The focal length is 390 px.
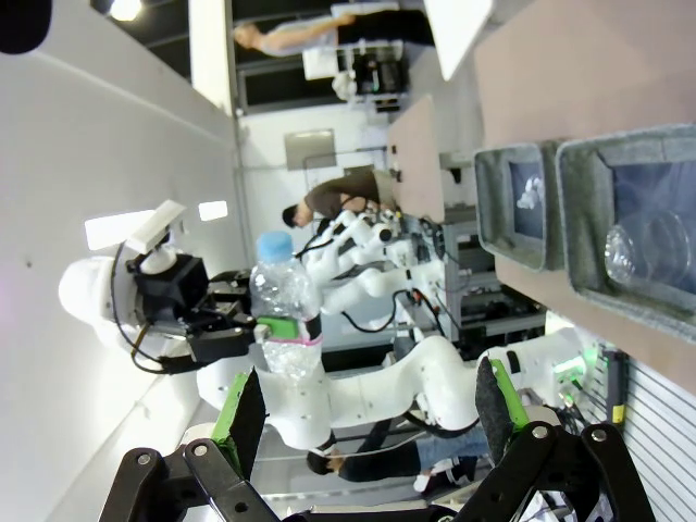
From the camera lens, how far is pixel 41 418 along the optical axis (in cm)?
128.4

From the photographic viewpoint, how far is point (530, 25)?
60.2 centimetres

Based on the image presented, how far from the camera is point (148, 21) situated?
4.538 meters

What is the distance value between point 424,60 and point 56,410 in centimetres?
433.8

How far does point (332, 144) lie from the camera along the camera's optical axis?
19.327 ft

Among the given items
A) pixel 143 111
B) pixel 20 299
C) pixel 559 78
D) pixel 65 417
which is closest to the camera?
pixel 559 78

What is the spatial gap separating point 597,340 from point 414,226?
170.8cm

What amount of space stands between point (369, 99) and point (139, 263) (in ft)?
17.689

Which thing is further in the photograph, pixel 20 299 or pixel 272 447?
pixel 272 447

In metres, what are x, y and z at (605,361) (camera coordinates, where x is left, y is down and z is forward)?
(-0.554, 0.201, 0.721)

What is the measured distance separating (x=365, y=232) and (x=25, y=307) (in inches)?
65.61

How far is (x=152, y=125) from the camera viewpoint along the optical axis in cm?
287.2

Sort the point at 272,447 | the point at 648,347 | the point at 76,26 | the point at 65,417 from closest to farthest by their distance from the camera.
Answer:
the point at 648,347, the point at 65,417, the point at 76,26, the point at 272,447

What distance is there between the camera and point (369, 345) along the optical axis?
5353mm

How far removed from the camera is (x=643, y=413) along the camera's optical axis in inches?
23.65

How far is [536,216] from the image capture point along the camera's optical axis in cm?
74.0

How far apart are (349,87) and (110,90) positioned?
3221 millimetres

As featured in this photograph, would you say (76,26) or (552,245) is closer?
(552,245)

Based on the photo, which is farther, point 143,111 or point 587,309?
point 143,111

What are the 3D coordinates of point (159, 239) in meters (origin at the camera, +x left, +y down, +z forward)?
(0.184, -0.028, 0.362)

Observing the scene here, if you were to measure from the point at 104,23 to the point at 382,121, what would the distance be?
457.1cm

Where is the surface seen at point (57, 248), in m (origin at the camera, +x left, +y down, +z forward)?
(1.438, -0.098, 1.612)

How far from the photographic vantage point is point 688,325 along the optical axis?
31.0cm
